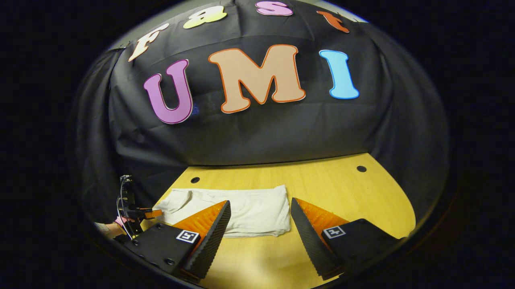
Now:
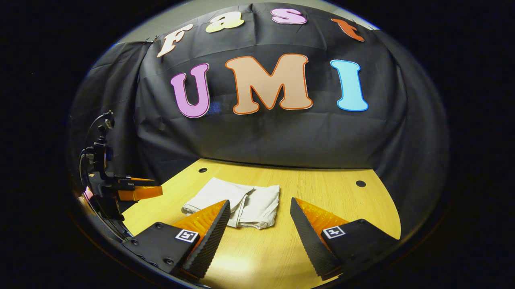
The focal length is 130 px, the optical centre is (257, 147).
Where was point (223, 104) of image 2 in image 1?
[209, 104]
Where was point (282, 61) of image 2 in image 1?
[271, 52]
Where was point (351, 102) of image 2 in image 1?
[343, 91]
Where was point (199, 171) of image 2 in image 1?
[192, 181]
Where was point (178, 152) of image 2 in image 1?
[164, 164]
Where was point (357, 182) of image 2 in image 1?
[358, 167]
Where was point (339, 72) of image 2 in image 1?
[328, 62]
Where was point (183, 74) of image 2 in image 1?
[158, 75]
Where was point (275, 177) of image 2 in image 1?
[275, 176]
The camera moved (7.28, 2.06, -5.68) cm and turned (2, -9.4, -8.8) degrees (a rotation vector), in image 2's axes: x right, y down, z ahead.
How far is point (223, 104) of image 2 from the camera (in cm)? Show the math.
In image 1: (209, 104)
Lens distortion: too large to triangulate
Depth ≈ 57.8 cm
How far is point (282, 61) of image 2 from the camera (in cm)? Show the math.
In image 1: (271, 52)
Lens distortion: too large to triangulate
Depth ≈ 42.7 cm
